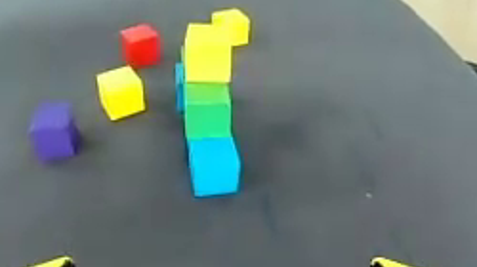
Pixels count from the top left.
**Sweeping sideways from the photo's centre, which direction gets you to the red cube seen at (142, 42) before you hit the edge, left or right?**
Left

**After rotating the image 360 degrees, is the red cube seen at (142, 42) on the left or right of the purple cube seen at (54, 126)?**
Right

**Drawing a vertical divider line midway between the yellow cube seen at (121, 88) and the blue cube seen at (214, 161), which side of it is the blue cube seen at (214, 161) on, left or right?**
Right

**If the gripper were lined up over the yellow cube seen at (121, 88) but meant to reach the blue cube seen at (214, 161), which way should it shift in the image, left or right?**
Right

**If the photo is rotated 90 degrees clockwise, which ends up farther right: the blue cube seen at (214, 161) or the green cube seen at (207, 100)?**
The green cube

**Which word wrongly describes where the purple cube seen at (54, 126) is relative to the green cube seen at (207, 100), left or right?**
Right

